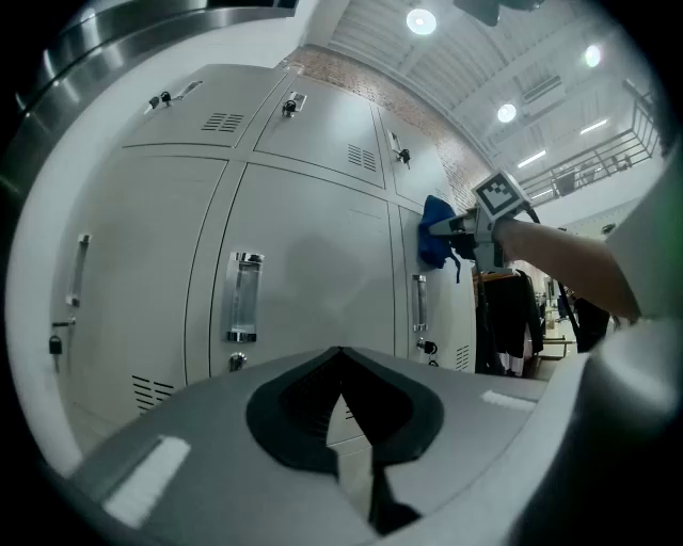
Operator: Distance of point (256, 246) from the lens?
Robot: Estimated at 19.0 cm.
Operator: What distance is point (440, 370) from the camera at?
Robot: I'd estimate 6.9 cm.
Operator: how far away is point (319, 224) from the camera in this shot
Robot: I'd say 23.2 cm.
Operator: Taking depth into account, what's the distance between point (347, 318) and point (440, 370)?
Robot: It comes to 15.8 cm.
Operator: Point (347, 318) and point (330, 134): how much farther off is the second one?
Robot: by 6.6 cm
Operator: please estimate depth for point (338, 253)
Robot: Looks like 23.6 cm.
